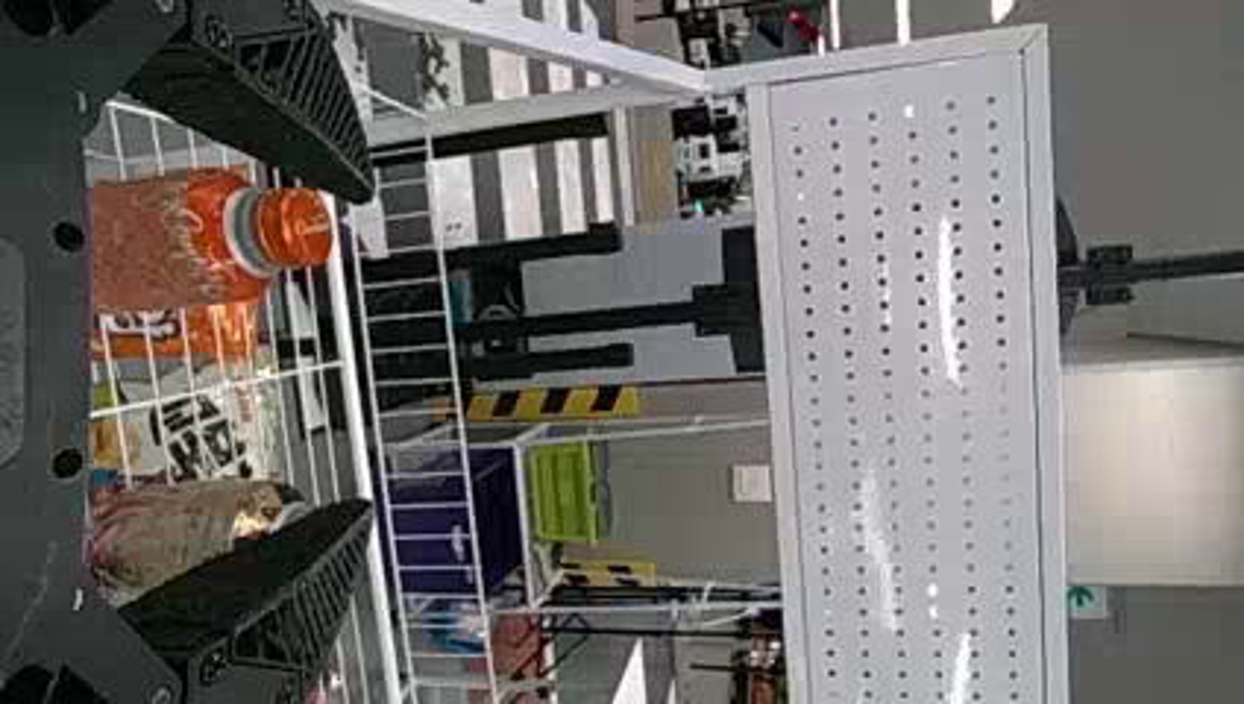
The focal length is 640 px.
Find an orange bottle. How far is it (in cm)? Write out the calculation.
Location: (195, 239)
Edges: (201, 170), (216, 304)
Size in the image = √((216 - 201)² + (304 - 170)²) = 135 px
Real size ≈ 6.3 cm
Distance from the camera = focal length · real size / size in the image = 640 · 6.3 / 135 = 29.9 cm
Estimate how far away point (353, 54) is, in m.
1.904
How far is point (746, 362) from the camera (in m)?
1.498
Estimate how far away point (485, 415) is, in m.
2.301
